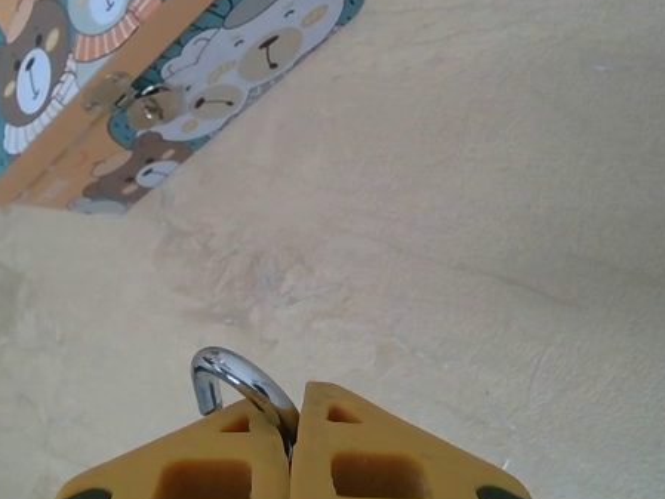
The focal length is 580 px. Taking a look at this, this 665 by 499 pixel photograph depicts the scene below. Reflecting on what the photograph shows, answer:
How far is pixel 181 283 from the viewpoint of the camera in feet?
0.85

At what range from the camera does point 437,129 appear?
0.655 feet

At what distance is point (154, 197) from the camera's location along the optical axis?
0.891 ft

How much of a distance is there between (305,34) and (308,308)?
0.341 feet

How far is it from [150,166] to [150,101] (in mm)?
47

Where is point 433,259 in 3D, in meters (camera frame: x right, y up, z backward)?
(0.033, -0.003, -0.198)

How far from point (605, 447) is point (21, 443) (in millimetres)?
289

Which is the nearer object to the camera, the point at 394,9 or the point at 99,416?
the point at 394,9

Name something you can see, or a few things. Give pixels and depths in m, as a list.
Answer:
- padlock (219, 359): 0.086 m

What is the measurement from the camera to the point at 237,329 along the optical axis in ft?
0.79

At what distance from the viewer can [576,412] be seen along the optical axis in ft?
0.57

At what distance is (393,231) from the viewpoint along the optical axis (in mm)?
206

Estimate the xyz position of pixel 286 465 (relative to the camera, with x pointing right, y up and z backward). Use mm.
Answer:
(-6, -26, -71)

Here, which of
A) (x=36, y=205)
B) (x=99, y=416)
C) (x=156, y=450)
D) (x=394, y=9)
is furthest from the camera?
(x=99, y=416)

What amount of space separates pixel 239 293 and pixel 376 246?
66mm

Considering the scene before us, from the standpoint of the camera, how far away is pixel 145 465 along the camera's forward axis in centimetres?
7.0

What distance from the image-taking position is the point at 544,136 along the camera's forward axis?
0.18 meters

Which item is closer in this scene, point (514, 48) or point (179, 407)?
point (514, 48)
